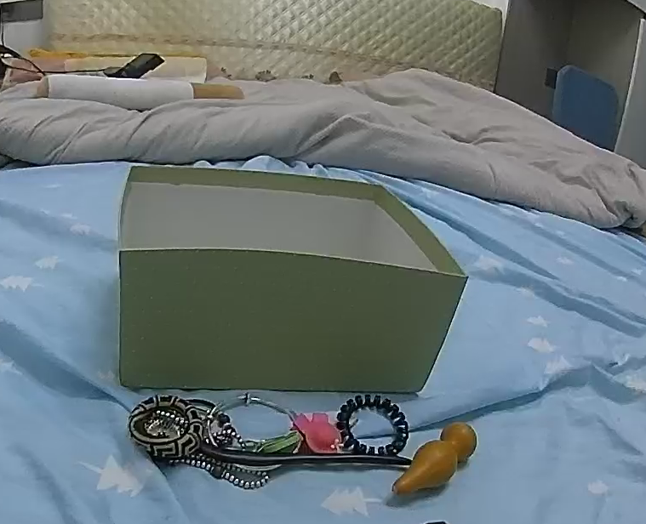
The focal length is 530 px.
So how far away from us is the grey duvet at x=279, y=131 in this picture?
A: 20.1 centimetres
B: 180.6 centimetres
C: 41.7 centimetres
D: 86.8 centimetres
D: 86.8 centimetres

So how far away from us is the headboard at x=279, y=20 in this picture?
A: 48.6 centimetres
B: 93.0 centimetres
C: 177.9 centimetres
C: 177.9 centimetres

So how far away from us is the point at x=39, y=515 in this picture?
A: 22.4 centimetres
B: 79.5 centimetres
C: 42.1 centimetres
A: 22.4 centimetres

So how far away from us is the point at x=391, y=516 in this picture?
A: 15.1 centimetres
B: 54.3 centimetres
C: 8.0 centimetres
D: 28.6 centimetres
D: 28.6 centimetres

